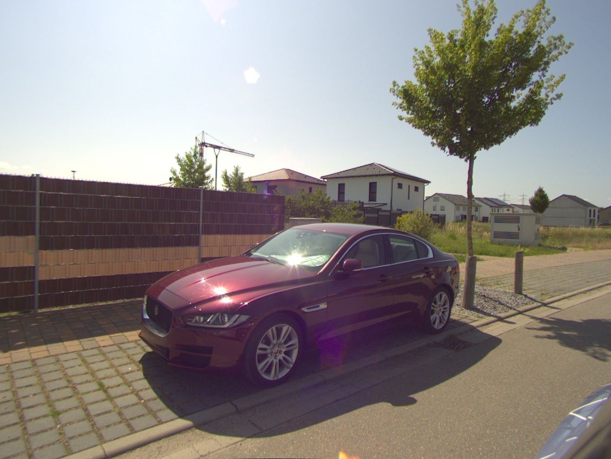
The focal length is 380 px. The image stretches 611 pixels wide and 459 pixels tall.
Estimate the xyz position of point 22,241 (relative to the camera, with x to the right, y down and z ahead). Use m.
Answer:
(-3.90, 0.15, 4.95)

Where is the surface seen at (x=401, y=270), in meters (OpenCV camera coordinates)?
(1.14, 0.47, 4.63)

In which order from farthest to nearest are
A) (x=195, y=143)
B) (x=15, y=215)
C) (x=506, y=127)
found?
(x=195, y=143)
(x=506, y=127)
(x=15, y=215)

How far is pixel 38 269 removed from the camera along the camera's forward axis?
5.07 metres

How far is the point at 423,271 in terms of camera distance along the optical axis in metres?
5.02

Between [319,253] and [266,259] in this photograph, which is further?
[319,253]

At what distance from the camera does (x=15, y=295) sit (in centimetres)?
489

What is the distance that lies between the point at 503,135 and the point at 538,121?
1.03 m

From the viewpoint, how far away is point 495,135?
7.80m

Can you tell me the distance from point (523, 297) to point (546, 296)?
2.07ft

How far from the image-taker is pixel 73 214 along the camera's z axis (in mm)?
5356

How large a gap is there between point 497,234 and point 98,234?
20.4 meters

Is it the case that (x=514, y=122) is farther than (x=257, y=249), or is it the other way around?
(x=514, y=122)

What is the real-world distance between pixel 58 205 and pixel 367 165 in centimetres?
4606

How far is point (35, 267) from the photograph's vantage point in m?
5.05

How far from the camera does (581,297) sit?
27.2 feet

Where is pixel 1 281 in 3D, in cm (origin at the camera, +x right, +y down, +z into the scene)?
(-407, 67, 479)

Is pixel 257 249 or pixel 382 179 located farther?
pixel 382 179

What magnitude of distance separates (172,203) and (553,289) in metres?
8.22

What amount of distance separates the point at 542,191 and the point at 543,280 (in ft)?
160

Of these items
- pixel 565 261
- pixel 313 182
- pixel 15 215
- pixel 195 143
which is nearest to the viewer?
pixel 15 215

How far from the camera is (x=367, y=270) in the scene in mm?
4303

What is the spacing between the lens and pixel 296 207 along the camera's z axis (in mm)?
12508
